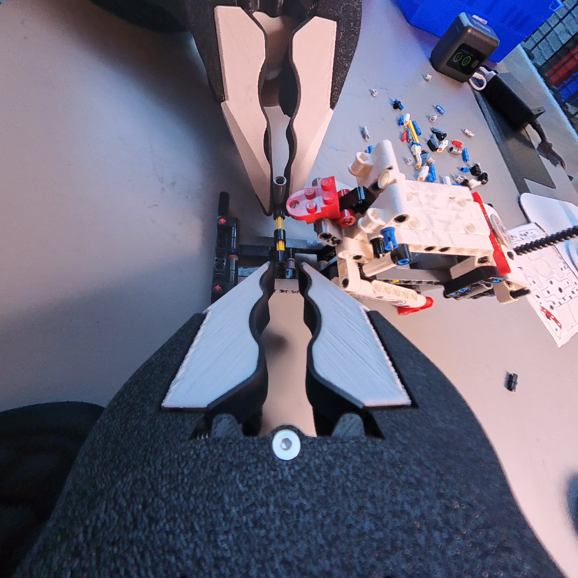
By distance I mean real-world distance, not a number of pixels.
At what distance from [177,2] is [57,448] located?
0.327 meters

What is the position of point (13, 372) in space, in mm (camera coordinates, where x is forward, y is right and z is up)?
(114, -129, -39)

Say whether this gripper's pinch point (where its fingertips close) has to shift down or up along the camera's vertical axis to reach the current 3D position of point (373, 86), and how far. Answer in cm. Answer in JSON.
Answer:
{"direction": "up", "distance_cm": 25.6}

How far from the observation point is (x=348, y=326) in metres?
0.089

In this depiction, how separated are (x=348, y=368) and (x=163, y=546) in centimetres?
5.4

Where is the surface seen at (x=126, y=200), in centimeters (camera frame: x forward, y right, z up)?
(16.1, -10.8, 5.8)

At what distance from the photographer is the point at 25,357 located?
0.117 m

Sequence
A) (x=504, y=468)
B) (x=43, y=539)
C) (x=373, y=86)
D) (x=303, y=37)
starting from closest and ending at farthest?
(x=43, y=539), (x=303, y=37), (x=504, y=468), (x=373, y=86)

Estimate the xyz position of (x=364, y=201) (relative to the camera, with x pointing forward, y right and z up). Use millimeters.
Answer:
(109, 34, 39)

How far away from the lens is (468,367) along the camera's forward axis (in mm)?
203

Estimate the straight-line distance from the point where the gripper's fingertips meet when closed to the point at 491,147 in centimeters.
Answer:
43.7

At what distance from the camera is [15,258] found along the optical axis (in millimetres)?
130

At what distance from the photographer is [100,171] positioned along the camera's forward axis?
0.531ft

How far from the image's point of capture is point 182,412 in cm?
6.2

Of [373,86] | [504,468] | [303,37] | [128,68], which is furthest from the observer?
[373,86]

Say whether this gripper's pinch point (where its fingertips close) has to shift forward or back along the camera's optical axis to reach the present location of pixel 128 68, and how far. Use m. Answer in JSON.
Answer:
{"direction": "forward", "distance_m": 0.048}

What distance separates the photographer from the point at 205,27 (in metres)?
0.123

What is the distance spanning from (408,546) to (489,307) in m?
0.270

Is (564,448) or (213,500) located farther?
(564,448)

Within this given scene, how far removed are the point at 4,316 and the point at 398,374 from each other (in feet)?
0.592

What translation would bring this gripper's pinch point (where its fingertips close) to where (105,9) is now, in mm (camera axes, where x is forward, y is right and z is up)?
(62, -162, 232)

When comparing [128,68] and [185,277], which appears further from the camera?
[128,68]

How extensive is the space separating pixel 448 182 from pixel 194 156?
0.277 metres

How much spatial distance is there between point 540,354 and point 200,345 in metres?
0.321

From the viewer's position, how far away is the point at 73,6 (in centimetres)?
20.5

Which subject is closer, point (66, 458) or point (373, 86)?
point (66, 458)

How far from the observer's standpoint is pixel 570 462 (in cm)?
20.1
